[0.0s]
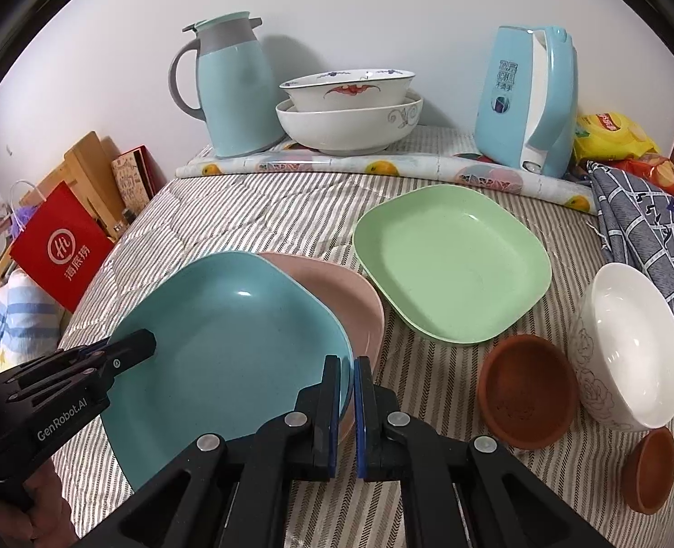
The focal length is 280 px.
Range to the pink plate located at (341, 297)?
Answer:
18.4cm
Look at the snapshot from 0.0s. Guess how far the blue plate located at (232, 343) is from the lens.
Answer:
15.8cm
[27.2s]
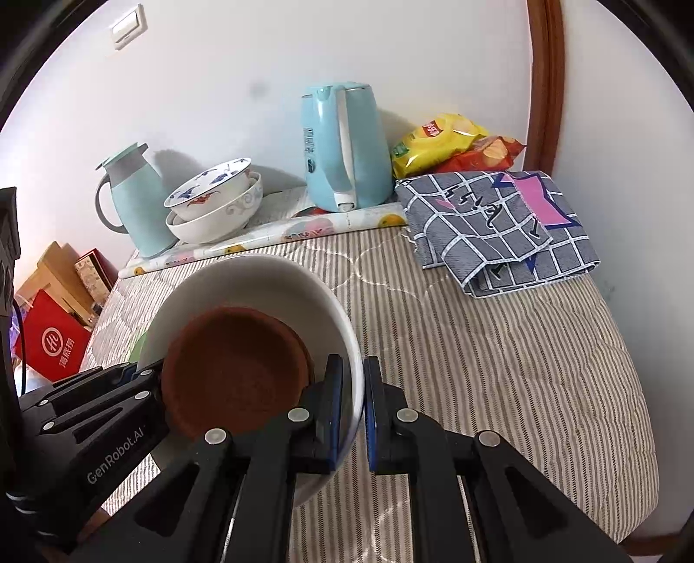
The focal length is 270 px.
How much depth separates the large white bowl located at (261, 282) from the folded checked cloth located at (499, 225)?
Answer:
17.1cm
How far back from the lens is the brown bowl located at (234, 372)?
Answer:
12.4cm
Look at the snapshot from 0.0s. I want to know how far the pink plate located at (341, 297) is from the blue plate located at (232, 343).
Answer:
7.6cm
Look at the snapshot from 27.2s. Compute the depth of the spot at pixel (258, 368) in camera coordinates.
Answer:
12.6cm
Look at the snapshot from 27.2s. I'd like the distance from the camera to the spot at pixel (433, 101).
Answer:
40.1cm
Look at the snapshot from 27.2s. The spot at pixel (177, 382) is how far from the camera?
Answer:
10.3cm
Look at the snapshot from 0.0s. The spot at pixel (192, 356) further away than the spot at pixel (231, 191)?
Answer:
no
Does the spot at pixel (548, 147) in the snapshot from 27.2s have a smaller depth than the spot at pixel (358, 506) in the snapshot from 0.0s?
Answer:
no
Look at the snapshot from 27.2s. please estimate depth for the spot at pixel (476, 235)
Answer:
28.7cm
